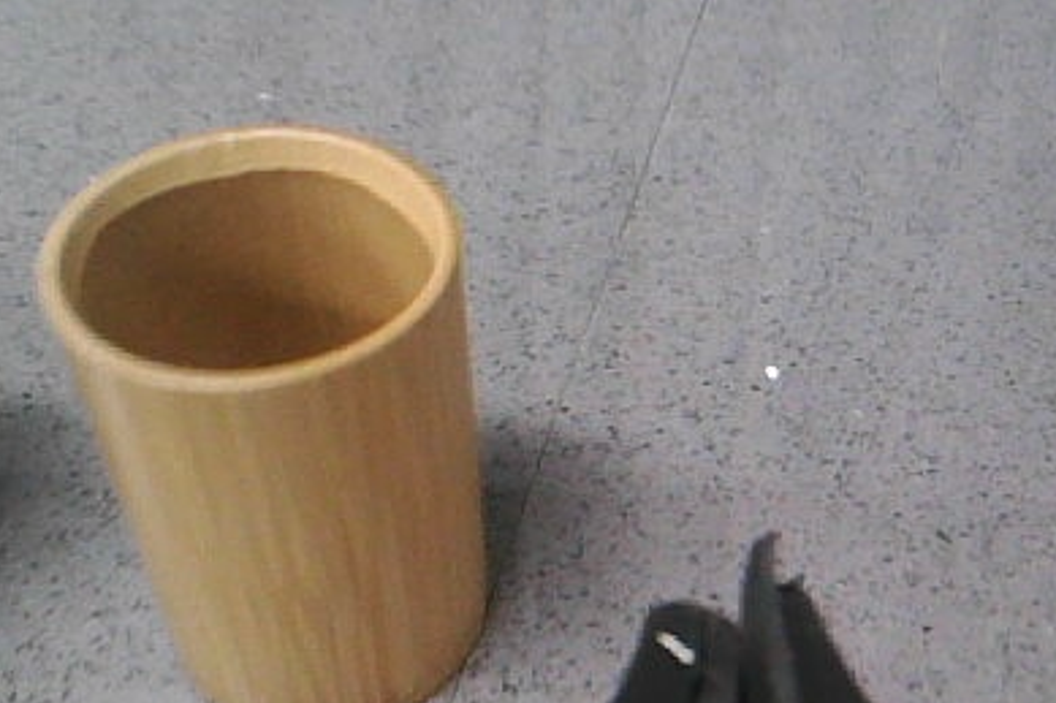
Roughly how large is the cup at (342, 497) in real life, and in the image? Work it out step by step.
Real size ~ 14.9 cm
Edges: (201, 136), (422, 702)
Size in the image = sqrt((422 - 201)**2 + (702 - 136)**2) = 608 px
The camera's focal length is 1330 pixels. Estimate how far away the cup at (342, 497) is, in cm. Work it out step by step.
Distance = focal length * real size / size in the image = 1330 * 14.9 / 608 = 32.6 cm
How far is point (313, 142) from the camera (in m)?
0.30
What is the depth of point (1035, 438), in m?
0.43
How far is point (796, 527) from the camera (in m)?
0.40
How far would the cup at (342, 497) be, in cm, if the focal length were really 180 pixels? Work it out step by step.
Distance = focal length * real size / size in the image = 180 * 14.9 / 608 = 4.4 cm
